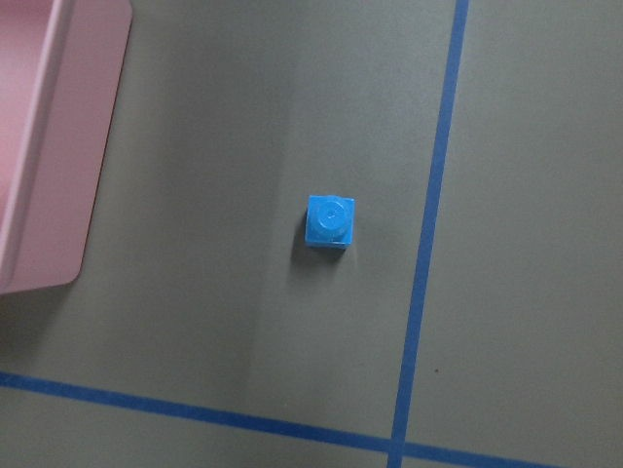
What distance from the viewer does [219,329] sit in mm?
328

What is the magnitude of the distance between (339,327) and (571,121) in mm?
239

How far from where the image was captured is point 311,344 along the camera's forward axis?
0.33 m

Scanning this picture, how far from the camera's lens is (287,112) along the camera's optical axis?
34.7 centimetres

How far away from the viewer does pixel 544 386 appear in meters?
0.33

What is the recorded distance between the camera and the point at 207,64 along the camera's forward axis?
0.35 m

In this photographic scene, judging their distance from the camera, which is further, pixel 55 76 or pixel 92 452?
pixel 92 452

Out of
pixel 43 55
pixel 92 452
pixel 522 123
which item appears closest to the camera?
pixel 43 55

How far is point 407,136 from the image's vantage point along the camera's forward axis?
34.5cm

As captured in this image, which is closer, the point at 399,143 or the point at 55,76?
the point at 55,76

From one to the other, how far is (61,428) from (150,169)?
0.20 meters

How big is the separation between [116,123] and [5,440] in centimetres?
24.3

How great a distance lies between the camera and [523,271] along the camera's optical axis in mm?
334

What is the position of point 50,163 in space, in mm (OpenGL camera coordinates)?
(-155, 41, -266)

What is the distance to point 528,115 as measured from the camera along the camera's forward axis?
1.140ft

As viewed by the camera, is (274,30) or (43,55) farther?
(274,30)

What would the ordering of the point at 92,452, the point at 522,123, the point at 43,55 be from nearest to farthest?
the point at 43,55, the point at 92,452, the point at 522,123

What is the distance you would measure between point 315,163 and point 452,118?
0.11 metres

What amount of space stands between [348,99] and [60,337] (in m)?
0.28

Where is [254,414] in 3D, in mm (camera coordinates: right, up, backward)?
(-42, -130, -322)

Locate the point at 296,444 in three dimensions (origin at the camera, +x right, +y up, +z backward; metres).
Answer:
(-0.012, -0.150, -0.319)

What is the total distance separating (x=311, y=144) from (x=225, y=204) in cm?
8.0

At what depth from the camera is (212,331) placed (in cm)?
32.8
